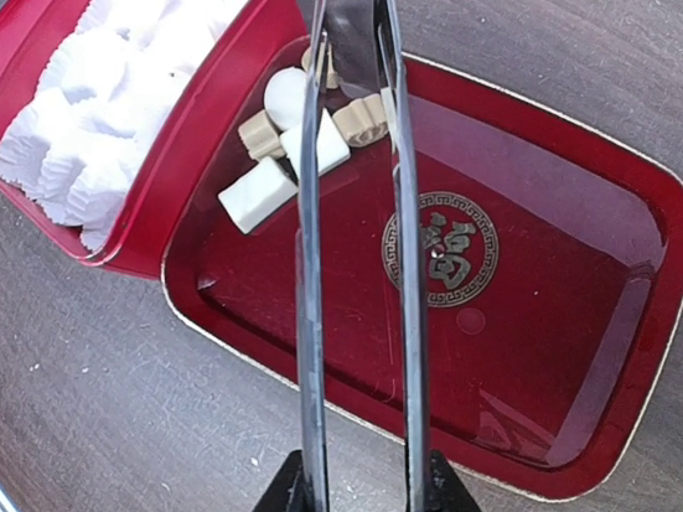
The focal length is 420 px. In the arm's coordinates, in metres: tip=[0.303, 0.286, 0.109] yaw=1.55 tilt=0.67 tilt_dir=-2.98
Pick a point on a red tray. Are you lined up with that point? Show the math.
Red tray: at (553, 329)
Spot straight below the gripper: (394, 411)
Gap right in the image ≈ 0.076 m
Gap up in the image ≈ 0.034 m
Image right, in the arm's axes = (cos(yaw), sin(yaw)) = (cos(1.55), sin(1.55)) = (0.021, 1.000)
Image up, in the arm's axes = (-sin(yaw), cos(yaw)) = (-1.000, 0.021)
Move = gap right × image right + gap up × image up = 0.076 × (0.021, 1.000) + 0.034 × (-1.000, 0.021) = (-0.032, 0.077) m
Goal = tip + move = (0.303, 0.286) + (-0.032, 0.077) = (0.271, 0.363) m
Distance to move = √((-0.032)² + 0.077²) = 0.083 m
Lined up (within 0.02 m)? 0.083 ≥ 0.02, so no
